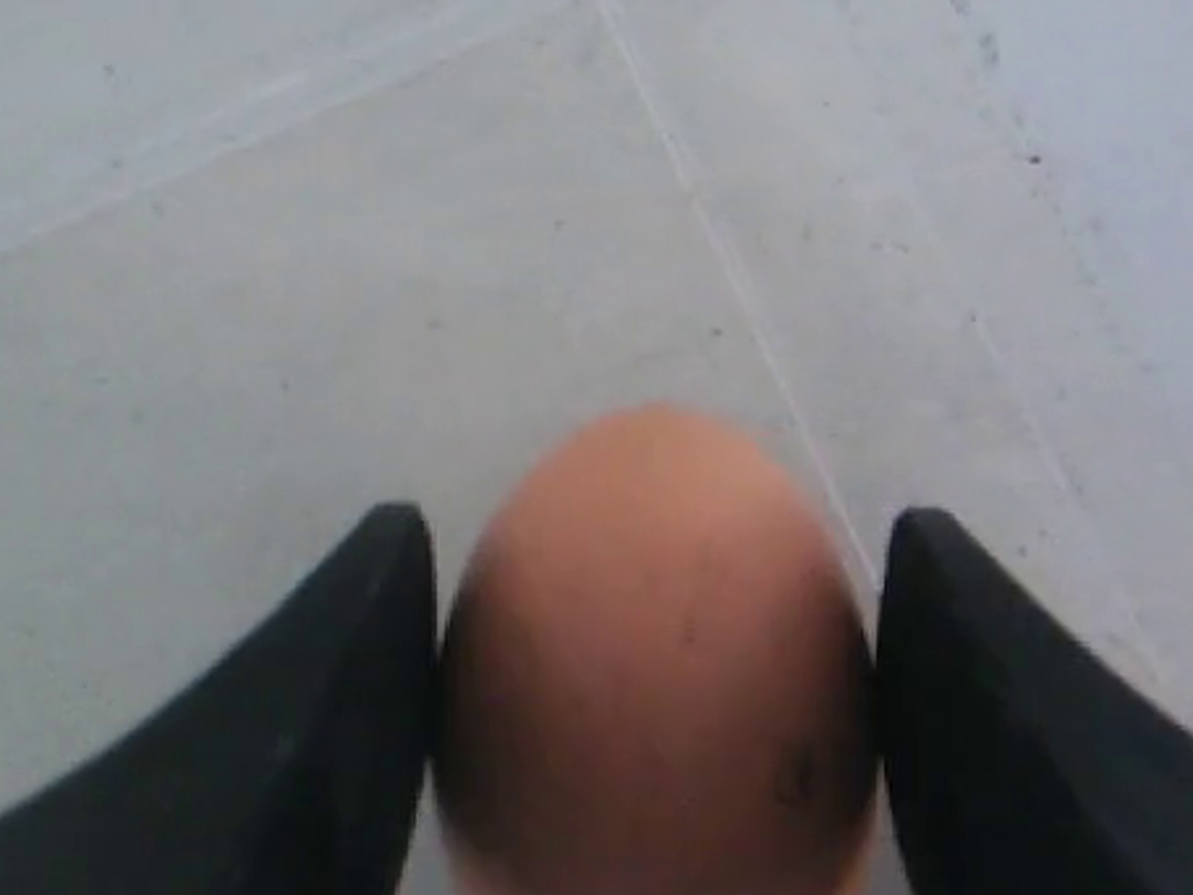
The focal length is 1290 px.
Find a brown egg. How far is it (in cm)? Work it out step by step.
Position in the image: (657, 762)
Opposite edges: (443, 672), (869, 672)
Apparent size = 869 - 443 = 426 px
True size ≈ 3.7 cm
Distance = focal length · true size / apparent size = 1290 · 3.7 / 426 = 11.2 cm
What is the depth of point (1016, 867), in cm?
8.2
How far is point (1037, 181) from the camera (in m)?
0.164
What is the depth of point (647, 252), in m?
0.164
